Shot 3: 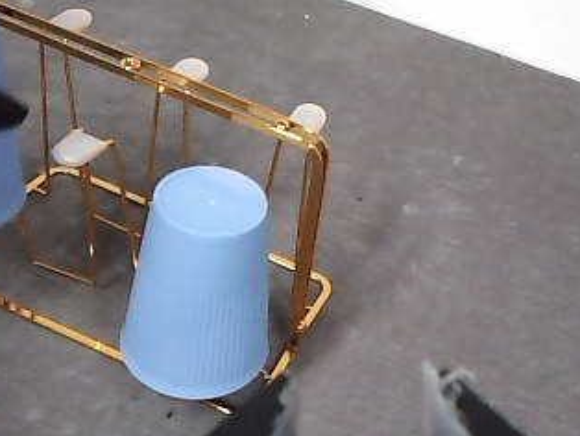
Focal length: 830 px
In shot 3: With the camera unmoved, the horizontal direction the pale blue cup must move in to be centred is right.
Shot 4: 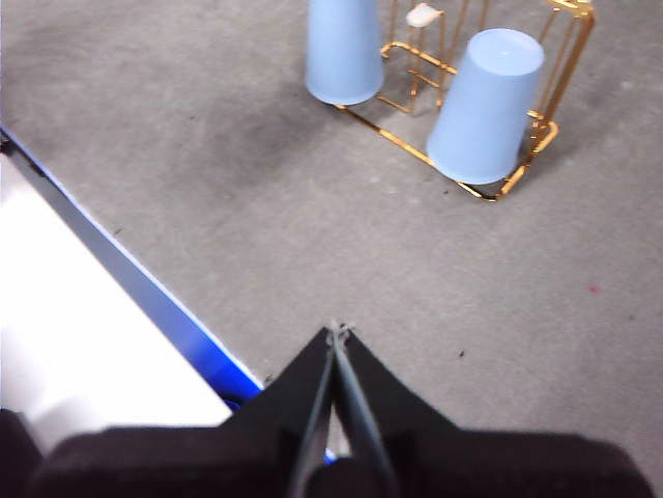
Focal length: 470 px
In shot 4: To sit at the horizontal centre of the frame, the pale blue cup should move left.
